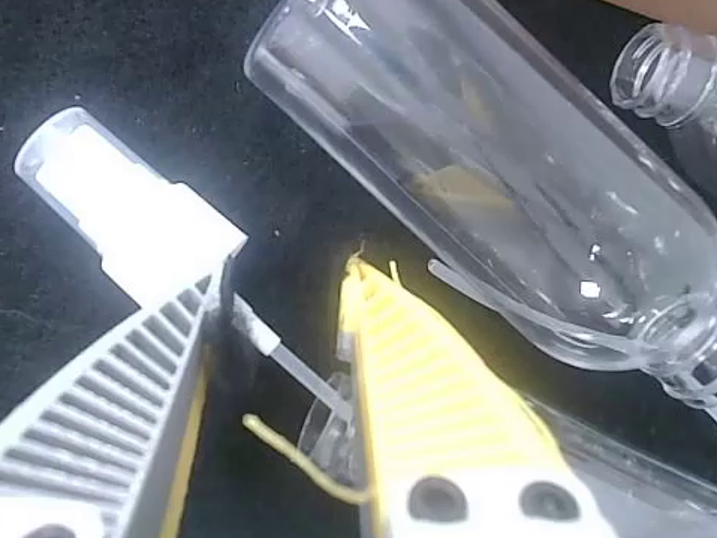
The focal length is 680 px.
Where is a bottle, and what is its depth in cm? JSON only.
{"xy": [479, 138], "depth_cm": 12.3}
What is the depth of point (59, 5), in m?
0.149
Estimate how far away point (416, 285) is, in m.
0.148
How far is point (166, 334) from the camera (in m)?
0.096
